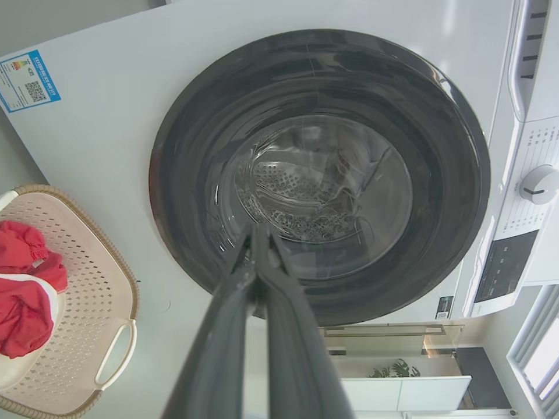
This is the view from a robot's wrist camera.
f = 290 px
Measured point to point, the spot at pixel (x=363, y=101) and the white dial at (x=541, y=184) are 0.290 m apart.
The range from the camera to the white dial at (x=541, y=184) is 0.421 m.
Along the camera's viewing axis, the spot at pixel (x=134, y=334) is 0.466 m out.
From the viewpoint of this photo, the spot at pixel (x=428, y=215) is 0.427 m away.
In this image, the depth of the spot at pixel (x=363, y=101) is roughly 0.368 m.
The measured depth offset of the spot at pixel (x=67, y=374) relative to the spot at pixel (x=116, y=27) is 0.055 m.
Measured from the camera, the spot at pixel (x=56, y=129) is 0.417 m away.
